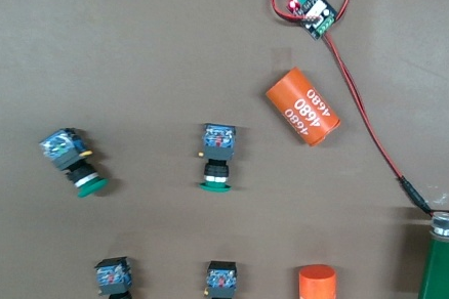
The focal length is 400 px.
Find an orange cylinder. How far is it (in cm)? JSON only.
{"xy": [293, 95], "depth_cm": 42.3}
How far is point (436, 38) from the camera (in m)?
0.446
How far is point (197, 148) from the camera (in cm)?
48.2
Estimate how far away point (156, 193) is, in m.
0.497
